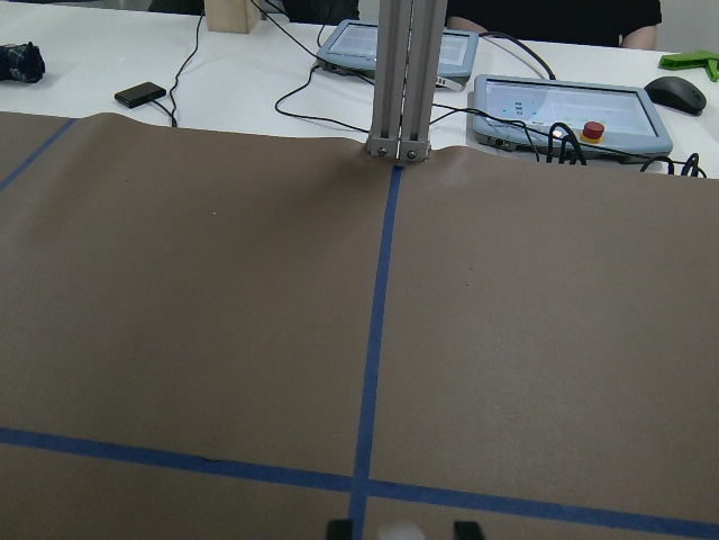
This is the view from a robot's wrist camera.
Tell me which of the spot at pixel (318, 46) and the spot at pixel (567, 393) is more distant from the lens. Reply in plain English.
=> Given the spot at pixel (318, 46) and the spot at pixel (567, 393), the farther one from the lens is the spot at pixel (318, 46).
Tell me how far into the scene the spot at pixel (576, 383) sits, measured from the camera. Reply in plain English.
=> Along the camera's viewing axis, the spot at pixel (576, 383) is 379 mm out.
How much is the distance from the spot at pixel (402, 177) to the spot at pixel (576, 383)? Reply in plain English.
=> A straight line from the spot at pixel (402, 177) to the spot at pixel (576, 383) would be 281 mm long.
